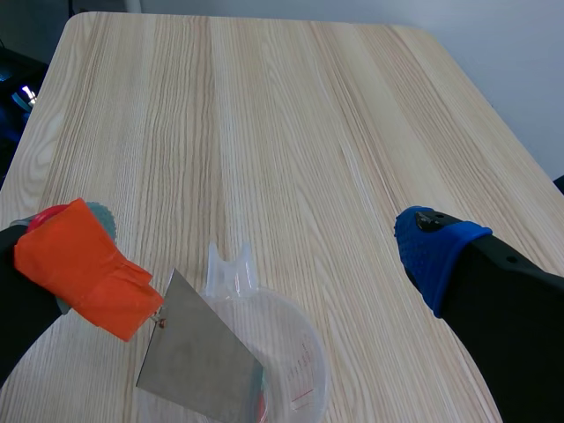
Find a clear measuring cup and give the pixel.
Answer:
(296,367)

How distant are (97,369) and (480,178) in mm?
422

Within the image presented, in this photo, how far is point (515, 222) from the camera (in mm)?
367

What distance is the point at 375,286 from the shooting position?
30.1cm

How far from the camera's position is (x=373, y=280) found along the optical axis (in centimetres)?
30.5

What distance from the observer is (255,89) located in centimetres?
44.8

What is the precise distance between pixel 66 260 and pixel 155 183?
0.272 meters

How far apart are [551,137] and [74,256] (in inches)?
31.39

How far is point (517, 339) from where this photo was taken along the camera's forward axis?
0.070m

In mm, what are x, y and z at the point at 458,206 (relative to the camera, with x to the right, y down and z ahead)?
(185, -3, 370)

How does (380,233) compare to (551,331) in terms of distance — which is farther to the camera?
(380,233)

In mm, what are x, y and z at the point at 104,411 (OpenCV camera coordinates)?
(-120, 132, 223)

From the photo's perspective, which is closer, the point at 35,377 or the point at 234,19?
the point at 35,377

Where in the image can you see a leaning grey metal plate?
(201,361)

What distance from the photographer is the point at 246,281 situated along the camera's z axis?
20.2cm

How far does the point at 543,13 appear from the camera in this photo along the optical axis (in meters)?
0.529

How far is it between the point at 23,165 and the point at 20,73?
2.075ft

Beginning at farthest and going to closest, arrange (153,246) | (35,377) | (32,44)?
(32,44) > (153,246) > (35,377)

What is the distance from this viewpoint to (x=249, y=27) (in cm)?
54.1
